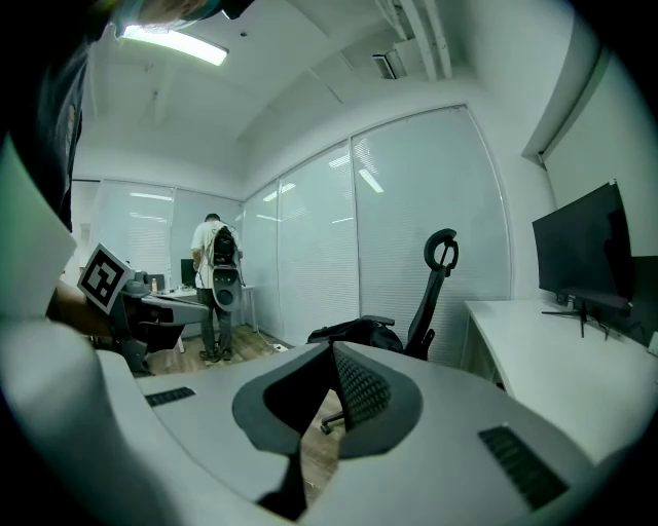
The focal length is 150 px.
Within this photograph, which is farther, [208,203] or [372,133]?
[208,203]

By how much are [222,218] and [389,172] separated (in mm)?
2881

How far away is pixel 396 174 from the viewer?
117.7 centimetres

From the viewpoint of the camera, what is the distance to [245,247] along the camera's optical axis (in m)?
2.67

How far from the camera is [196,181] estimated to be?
6.850 ft

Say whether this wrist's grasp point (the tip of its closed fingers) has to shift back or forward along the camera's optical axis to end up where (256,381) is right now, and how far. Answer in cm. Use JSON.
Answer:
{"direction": "back", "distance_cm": 5.1}

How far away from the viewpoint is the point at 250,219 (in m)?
2.59

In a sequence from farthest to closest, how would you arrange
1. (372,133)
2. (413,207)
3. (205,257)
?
(205,257)
(372,133)
(413,207)

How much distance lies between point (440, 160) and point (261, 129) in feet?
10.99

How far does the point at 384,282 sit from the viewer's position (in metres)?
1.26

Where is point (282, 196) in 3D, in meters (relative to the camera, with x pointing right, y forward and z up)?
(-0.710, 2.055, 0.957)

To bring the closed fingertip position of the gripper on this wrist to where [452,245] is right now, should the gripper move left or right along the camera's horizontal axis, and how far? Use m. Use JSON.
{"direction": "right", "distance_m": 0.550}

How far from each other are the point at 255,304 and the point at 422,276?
2.50 m

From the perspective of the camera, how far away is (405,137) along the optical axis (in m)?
1.10

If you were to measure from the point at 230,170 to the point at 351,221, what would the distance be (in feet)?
9.63

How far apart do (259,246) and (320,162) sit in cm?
154.9

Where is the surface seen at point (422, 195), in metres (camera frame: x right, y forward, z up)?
(0.711, 1.071, 0.539)

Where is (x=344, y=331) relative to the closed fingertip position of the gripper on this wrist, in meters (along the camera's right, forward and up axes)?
(0.066, 0.570, -0.257)

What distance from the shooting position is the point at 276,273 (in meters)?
2.10

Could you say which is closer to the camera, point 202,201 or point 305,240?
point 305,240

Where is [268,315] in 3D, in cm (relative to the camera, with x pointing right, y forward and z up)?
(-97.6, 223.4, -80.7)

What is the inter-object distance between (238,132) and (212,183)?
1295 millimetres

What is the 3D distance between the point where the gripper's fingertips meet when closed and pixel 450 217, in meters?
1.29

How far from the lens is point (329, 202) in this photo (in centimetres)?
158.2

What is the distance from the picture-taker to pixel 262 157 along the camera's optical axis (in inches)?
95.74

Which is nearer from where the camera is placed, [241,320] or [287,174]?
[287,174]

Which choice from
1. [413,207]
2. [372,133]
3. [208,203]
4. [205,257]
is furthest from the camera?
[208,203]
